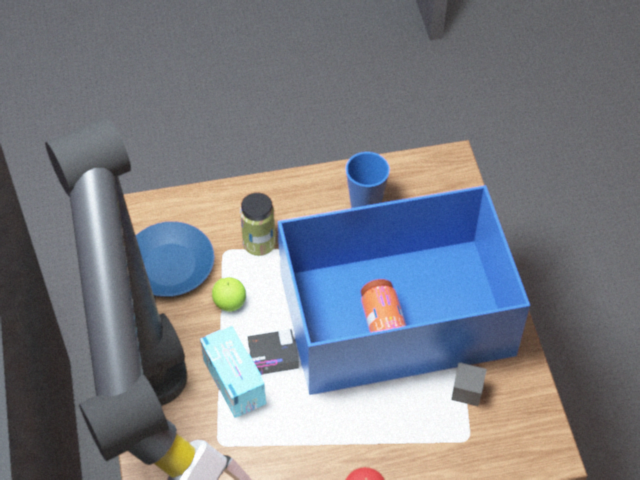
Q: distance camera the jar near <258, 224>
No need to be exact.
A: 2.3 m
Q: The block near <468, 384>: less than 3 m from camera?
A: Yes
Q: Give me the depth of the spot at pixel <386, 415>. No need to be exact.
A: 2.2 m
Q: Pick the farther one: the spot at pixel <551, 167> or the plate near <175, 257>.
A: The spot at pixel <551, 167>
